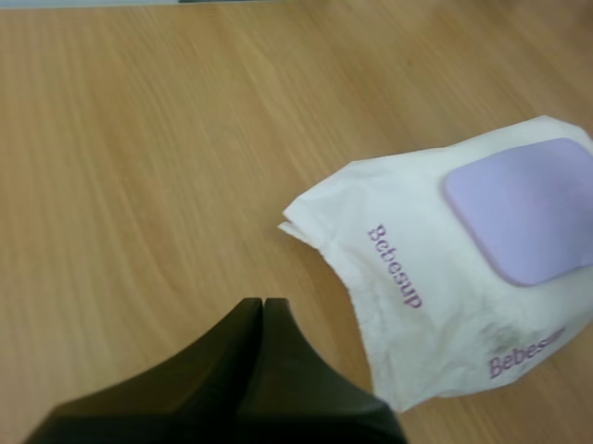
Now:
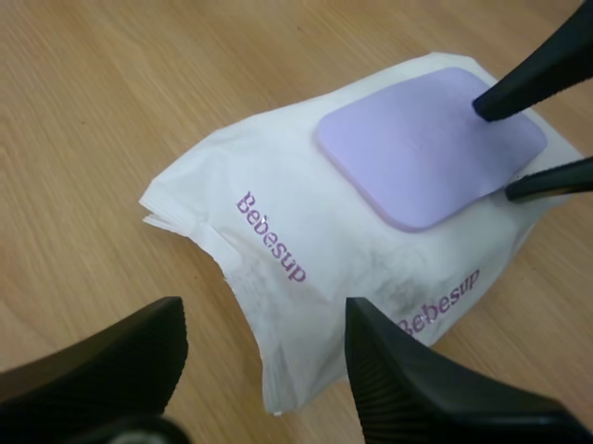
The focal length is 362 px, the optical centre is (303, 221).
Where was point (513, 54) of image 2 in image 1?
out of view
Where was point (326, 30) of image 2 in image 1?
[433, 68]
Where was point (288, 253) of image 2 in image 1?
[409, 282]
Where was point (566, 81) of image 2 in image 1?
out of view
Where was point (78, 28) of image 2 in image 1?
[222, 39]
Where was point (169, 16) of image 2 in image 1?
[297, 37]
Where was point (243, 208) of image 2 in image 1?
[373, 236]
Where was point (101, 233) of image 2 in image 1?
[234, 227]
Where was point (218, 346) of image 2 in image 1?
[320, 342]
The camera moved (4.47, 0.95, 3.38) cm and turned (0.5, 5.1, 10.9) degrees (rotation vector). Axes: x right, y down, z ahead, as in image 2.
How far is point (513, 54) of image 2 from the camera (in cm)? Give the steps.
Same point in image 1: out of view, so can't triangulate
Depth by eye ≈ 37.1 cm
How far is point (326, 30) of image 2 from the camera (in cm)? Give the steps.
Same point in image 1: (433, 68)
Lens distortion: small
With the camera's turn undone = (433, 68) rotated by (-0.5, -5.1, -10.9) degrees = (368, 57)
Parallax in x = 368 - 326 = 42 px
Pixels from centre = 368 - 303 = 65 px
Depth = (focal length × move right - pixels from centre × move ahead) / parallax = (362 × 4.47 - 65 × 3.38) / 42 = (1618.14 - 219.7) / 42 = 1398.44 / 42 = 33.3 cm
